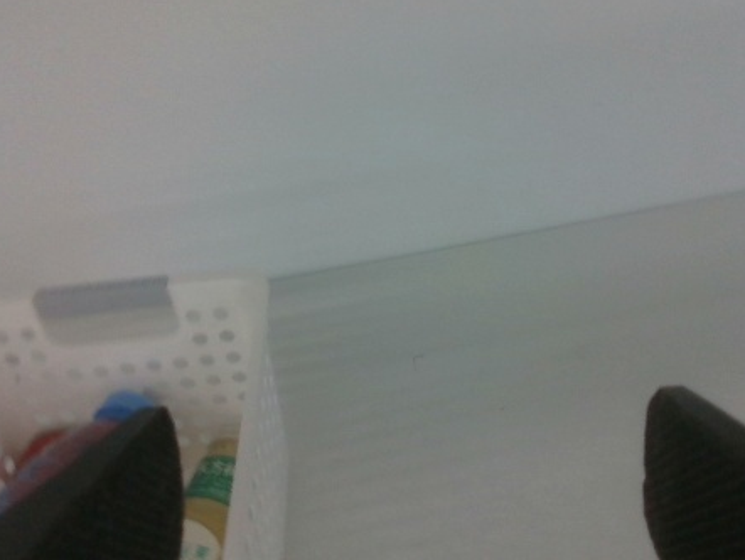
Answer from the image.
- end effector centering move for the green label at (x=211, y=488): left: 10 centimeters and down: 19 centimeters
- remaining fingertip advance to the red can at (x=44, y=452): 24 centimeters
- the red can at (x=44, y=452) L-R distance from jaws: left: 19 centimeters
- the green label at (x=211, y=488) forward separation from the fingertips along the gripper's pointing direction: 24 centimeters
